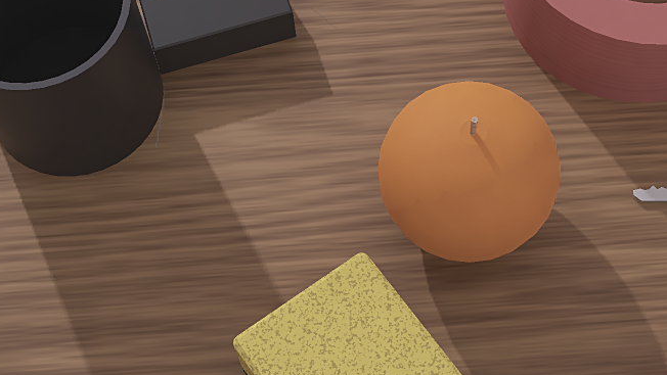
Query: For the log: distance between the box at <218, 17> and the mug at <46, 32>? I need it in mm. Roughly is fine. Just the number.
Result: 82
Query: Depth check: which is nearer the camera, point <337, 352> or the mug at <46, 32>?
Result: point <337, 352>
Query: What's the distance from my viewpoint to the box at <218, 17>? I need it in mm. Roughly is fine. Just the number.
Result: 544
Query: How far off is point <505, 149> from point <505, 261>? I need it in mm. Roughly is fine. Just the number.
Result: 67
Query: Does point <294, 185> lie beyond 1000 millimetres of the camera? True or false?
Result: false
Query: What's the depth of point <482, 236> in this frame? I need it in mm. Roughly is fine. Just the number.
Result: 469
